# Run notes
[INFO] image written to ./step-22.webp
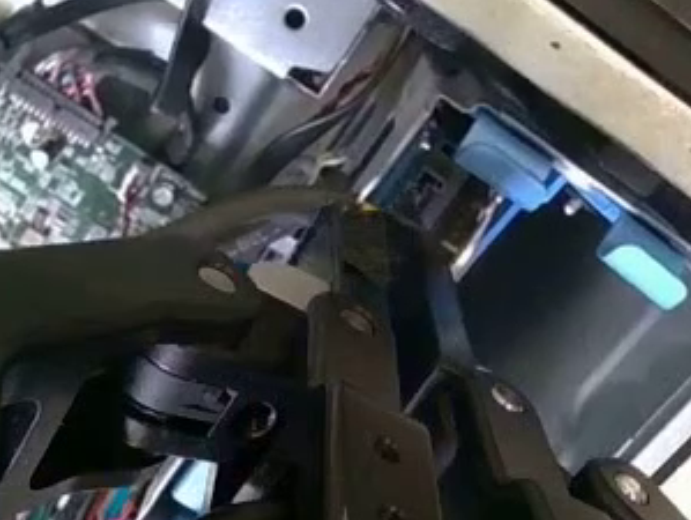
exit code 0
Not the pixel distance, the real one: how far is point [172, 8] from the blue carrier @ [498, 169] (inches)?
6.8 inches
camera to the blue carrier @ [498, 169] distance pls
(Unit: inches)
6.1 inches
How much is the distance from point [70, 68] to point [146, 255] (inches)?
7.8 inches
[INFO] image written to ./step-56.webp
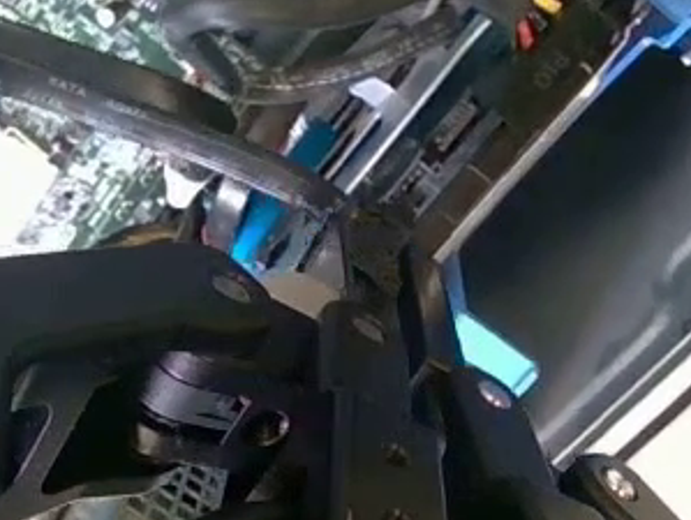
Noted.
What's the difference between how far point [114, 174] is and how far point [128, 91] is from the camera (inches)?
6.3 inches
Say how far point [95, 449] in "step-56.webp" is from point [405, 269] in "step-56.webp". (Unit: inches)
2.5 inches
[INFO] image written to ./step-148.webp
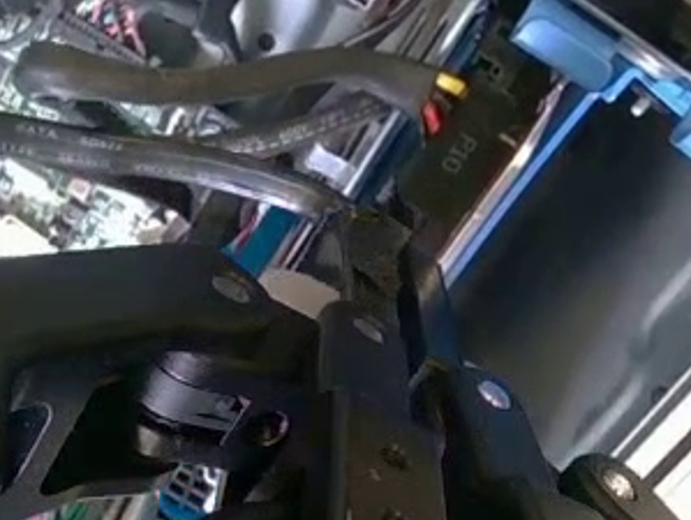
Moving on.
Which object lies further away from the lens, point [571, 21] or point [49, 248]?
Point [49, 248]
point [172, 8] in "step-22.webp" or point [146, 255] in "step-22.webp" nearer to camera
Point [146, 255] in "step-22.webp"
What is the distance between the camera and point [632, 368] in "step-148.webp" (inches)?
7.4 inches
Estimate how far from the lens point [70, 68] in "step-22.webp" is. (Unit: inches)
11.3 inches
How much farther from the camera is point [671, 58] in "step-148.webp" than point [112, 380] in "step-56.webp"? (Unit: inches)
2.0 inches
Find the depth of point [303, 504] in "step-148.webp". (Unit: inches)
3.4 inches
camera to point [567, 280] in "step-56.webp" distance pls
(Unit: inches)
9.3 inches
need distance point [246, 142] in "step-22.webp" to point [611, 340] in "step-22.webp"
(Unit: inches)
5.9 inches
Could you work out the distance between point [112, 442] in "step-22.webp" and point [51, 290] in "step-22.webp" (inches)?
0.8 inches
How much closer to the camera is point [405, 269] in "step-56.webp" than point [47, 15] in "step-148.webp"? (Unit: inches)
5.4 inches
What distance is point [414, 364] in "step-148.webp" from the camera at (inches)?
5.0 inches
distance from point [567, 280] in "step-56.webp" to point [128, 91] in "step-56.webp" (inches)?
5.1 inches
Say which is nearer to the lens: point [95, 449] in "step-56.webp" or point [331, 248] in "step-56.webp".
Point [95, 449] in "step-56.webp"
